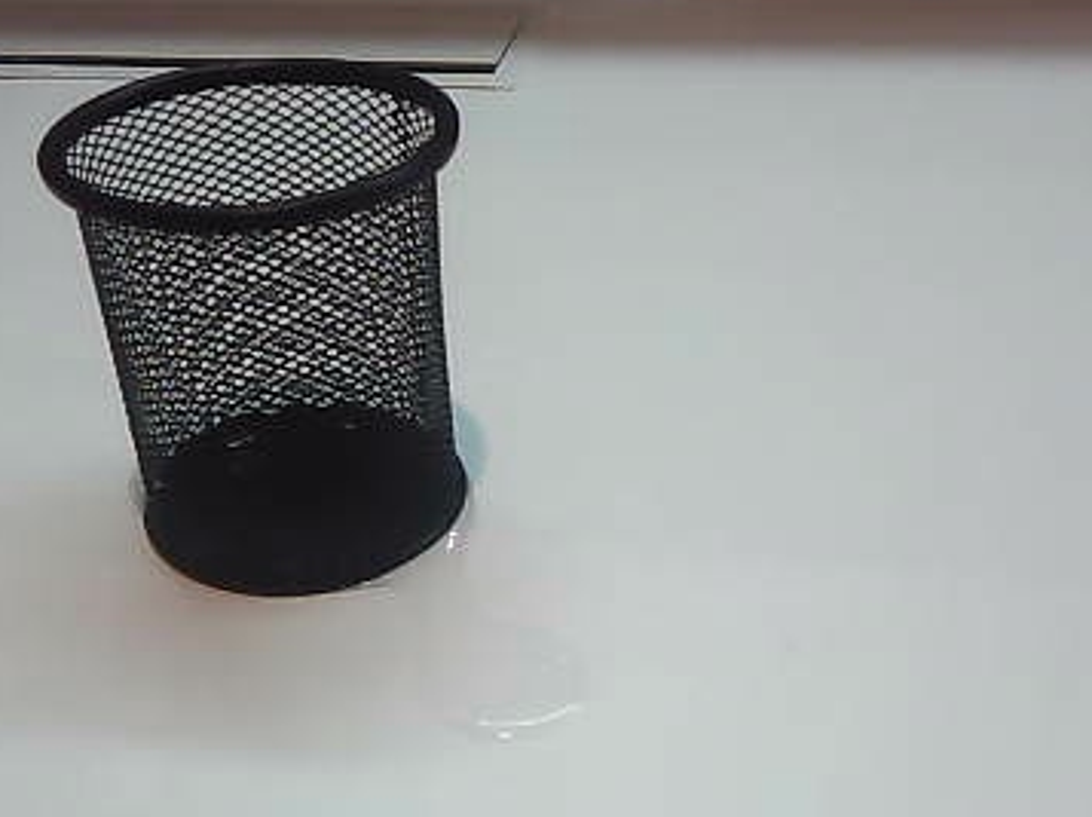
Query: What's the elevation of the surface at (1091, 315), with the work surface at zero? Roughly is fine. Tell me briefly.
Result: Its height is 0 centimetres.
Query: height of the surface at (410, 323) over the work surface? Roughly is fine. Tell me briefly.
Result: Its height is 6 centimetres.
